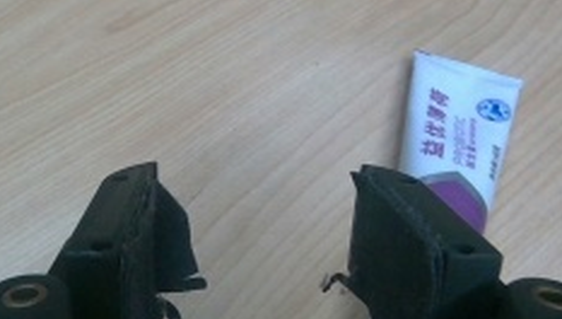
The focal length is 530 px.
Input: Please identify which of the surface at [478, 267] and the surface at [136, 112] is nearest the camera.
Output: the surface at [478, 267]
Input: Please identify which of the surface at [71, 286] and the surface at [116, 3] is nearest the camera.
Output: the surface at [71, 286]
Input: Please identify which of the surface at [522, 303] and the surface at [150, 13] is nearest the camera.
Output: the surface at [522, 303]
Input: What's the z-distance of the surface at [531, 100] from the camera?
Output: 0.24 meters
